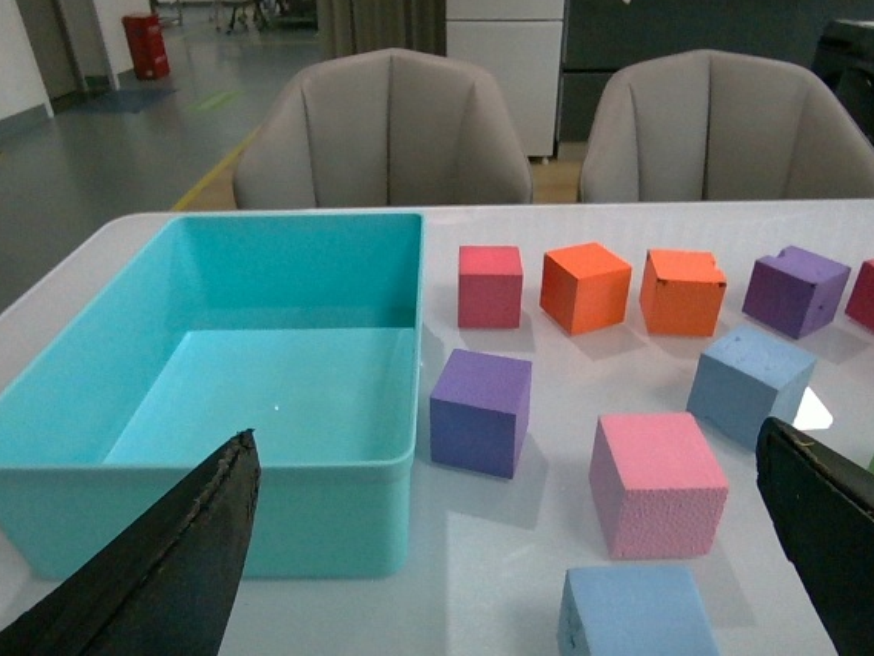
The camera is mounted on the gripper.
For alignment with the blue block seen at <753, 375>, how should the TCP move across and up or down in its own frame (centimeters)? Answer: Move 21.1 centimeters right and 18.7 centimeters down.
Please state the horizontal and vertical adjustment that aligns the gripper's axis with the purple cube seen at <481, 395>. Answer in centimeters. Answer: Shift 2.2 centimeters right and 18.7 centimeters down.
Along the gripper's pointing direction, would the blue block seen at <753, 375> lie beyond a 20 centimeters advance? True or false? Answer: true
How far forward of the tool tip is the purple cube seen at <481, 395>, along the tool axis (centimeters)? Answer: About 23.8 centimeters.
